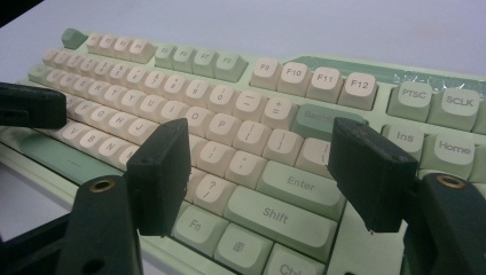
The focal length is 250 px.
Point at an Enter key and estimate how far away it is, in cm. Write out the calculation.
Position in the image: (300, 185)
Edge pixels: (263, 174), (343, 204)
Apparent size = sqrt((343 - 263)**2 + (204 - 174)**2) = 85 px
True size ~ 3.9 cm
Distance from the camera = focal length * true size / apparent size = 250 * 3.9 / 85 = 11.5 cm
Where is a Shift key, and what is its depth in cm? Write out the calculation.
Position in the image: (277, 215)
Edge pixels: (229, 198), (331, 242)
Apparent size = sqrt((331 - 229)**2 + (242 - 198)**2) = 111 px
True size ~ 4.9 cm
Distance from the camera = focal length * true size / apparent size = 250 * 4.9 / 111 = 11.0 cm
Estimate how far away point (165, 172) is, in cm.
7.2
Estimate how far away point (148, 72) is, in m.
0.19
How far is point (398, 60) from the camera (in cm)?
19.6
